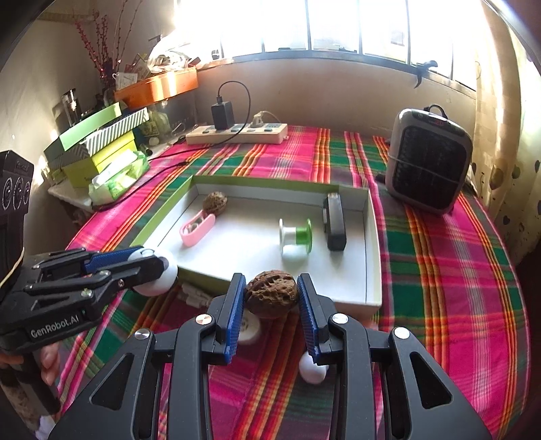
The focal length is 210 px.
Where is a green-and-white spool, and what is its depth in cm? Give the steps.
Pixel: (299, 236)
Edges: (279, 235), (312, 236)
Apparent size = √((312 - 279)² + (236 - 235)²) = 33 px
True size ≈ 3.1 cm
Distance = focal length · true size / apparent size = 210 · 3.1 / 33 = 19.7 cm
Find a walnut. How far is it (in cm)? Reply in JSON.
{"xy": [271, 293], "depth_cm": 10.3}
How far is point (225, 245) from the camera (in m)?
0.226
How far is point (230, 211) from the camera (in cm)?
26.6
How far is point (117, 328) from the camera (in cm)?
15.5
